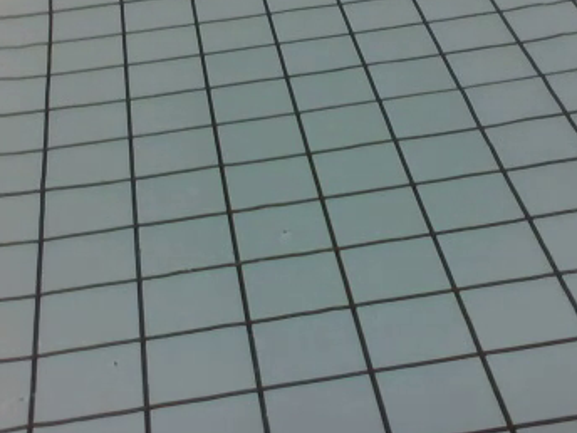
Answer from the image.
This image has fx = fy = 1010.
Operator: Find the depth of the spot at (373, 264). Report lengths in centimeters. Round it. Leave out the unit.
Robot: 51
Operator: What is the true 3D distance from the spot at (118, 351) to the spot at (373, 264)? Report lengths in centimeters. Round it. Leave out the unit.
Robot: 13
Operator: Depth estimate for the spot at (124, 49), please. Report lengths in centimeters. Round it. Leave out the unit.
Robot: 68
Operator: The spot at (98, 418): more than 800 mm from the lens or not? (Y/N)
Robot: N
